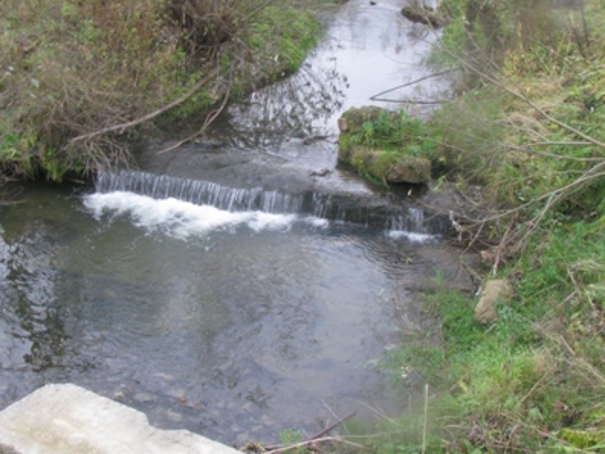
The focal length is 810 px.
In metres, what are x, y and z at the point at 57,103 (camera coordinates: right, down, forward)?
(-3.10, -1.56, 10.04)

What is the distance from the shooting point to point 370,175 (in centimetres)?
1052

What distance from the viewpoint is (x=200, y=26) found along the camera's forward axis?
42.0ft

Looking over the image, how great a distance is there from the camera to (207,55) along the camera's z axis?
13.0m

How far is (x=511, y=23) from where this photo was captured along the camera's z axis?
12.6m

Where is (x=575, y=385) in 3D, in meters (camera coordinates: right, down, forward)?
(1.93, 1.13, 5.82)

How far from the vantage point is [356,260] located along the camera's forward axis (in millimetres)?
9280

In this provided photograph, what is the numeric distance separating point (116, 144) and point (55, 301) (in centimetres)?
309

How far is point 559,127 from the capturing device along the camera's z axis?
348 inches

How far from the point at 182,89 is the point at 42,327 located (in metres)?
5.47

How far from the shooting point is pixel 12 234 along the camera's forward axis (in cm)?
930

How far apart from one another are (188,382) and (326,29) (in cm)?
1090

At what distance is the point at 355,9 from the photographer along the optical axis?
17326 mm

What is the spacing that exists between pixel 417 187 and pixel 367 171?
2.27ft

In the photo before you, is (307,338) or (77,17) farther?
(77,17)

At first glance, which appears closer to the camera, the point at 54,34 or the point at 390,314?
the point at 390,314

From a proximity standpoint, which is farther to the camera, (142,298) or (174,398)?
(142,298)

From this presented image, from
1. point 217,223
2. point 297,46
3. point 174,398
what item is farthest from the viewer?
point 297,46

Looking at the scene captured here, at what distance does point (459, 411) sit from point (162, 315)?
334cm

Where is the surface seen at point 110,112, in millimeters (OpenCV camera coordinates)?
(-2563, -1532, 10652)

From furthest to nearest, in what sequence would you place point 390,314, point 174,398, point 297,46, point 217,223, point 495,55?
1. point 297,46
2. point 495,55
3. point 217,223
4. point 390,314
5. point 174,398

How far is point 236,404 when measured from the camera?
22.7 ft

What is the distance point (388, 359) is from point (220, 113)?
6.23m
